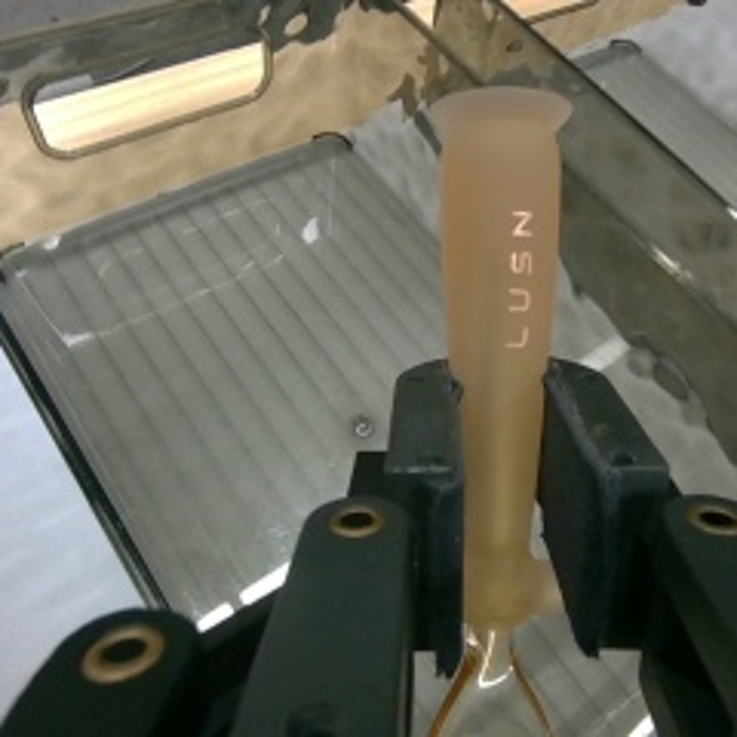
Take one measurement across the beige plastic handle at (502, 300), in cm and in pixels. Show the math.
True size ≈ 7.3 cm
Opposite edges: (502, 90), (502, 624)
Size in the image = 624 - 90 = 534 px
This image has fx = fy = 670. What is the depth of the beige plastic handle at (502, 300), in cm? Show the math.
Distance = focal length × true size / size in the image = 670 × 7.3 / 534 = 9.2 cm
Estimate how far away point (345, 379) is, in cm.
23.3
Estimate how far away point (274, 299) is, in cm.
24.6
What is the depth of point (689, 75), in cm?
35.8
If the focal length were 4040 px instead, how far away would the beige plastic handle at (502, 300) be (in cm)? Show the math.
Distance = focal length × true size / size in the image = 4040 × 7.3 / 534 = 55.2 cm
